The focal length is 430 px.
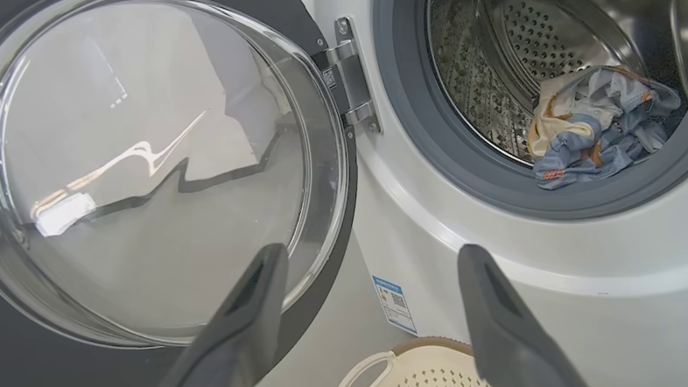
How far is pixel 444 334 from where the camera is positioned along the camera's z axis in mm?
597

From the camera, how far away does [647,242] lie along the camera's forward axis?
342 millimetres

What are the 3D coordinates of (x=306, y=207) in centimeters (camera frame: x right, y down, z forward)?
(-4.0, 1.5, 46.6)

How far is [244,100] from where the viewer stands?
0.407 metres

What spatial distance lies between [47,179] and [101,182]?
37 millimetres

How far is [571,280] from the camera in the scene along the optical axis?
0.410 metres

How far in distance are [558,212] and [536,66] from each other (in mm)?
307

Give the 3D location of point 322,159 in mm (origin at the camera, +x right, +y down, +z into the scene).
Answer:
(-23, -36, 467)

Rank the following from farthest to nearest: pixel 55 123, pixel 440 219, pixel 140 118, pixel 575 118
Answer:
1. pixel 440 219
2. pixel 575 118
3. pixel 140 118
4. pixel 55 123

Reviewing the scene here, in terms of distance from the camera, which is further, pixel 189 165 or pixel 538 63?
pixel 538 63

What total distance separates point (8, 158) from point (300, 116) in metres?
0.244

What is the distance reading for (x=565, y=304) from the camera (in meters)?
0.415

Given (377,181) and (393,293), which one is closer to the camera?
(377,181)

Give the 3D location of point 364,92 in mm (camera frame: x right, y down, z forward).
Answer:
(24, -114, 481)

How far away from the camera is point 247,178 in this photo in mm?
426

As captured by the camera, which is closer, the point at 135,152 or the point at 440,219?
the point at 135,152

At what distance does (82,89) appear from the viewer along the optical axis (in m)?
0.309

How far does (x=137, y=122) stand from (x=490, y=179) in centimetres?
34.1

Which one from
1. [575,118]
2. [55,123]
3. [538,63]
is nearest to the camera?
[55,123]

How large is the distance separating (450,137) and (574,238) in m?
0.164

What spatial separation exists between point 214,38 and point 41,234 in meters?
0.202

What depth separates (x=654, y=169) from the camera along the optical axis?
1.022ft

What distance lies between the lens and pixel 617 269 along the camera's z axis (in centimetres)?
37.2
